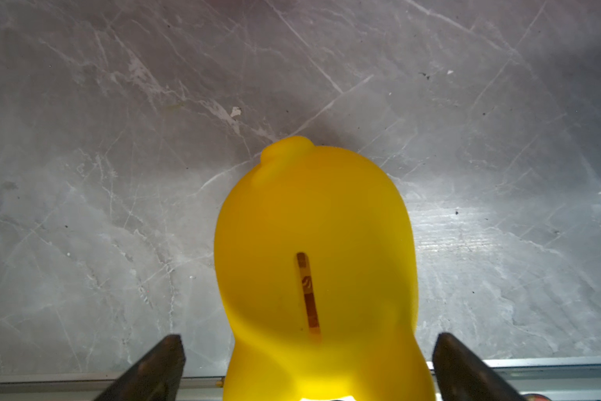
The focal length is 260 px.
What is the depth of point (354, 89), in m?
0.166
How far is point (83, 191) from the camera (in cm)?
20.1
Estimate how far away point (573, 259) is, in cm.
18.0
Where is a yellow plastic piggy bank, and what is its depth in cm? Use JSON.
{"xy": [314, 254], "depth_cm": 9.4}
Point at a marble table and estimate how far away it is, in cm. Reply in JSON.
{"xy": [65, 172], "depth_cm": 19.8}
